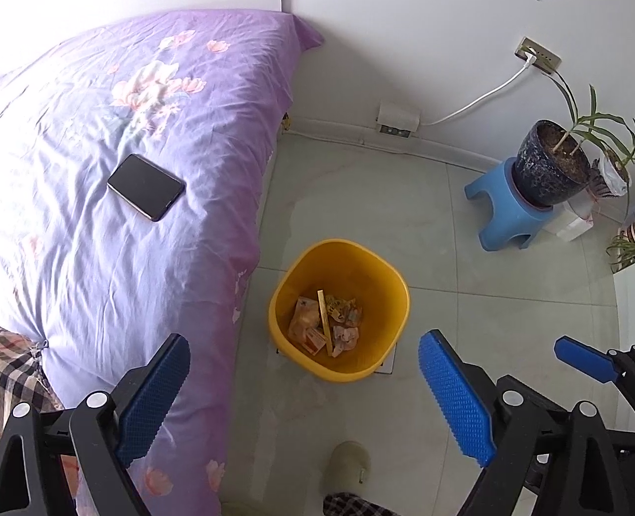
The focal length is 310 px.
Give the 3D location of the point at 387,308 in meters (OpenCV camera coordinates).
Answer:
(0.137, 0.099, 0.583)

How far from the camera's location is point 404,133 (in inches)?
39.16

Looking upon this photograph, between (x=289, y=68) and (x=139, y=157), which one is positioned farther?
(x=289, y=68)

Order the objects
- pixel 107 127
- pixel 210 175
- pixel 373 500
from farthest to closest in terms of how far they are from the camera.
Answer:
pixel 373 500 > pixel 107 127 > pixel 210 175

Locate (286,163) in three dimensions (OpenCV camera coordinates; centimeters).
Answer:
(-10.8, -33.2, 102.9)

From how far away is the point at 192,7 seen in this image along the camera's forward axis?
0.58 m

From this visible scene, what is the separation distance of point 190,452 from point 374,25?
1.00 meters

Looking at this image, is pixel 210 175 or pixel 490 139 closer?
pixel 210 175

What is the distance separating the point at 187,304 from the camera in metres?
0.36

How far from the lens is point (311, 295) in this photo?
2.291 ft

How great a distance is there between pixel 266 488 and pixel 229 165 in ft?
2.66

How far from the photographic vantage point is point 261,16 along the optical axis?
0.57 m

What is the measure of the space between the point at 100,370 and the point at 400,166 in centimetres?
108.5

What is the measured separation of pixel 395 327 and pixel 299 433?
0.45 m

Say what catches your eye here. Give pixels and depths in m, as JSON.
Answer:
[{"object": "potted plant", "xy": [554, 164], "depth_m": 0.607}, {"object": "purple bed", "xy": [59, 174], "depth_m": 0.434}, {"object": "black phone", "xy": [147, 187], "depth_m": 0.418}, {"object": "blue stool", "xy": [505, 213], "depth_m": 0.844}, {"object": "yellow bin", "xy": [371, 268], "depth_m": 0.556}]

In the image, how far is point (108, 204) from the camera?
409 mm

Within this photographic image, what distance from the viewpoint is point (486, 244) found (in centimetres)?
95.6

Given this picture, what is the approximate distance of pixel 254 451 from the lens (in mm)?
697
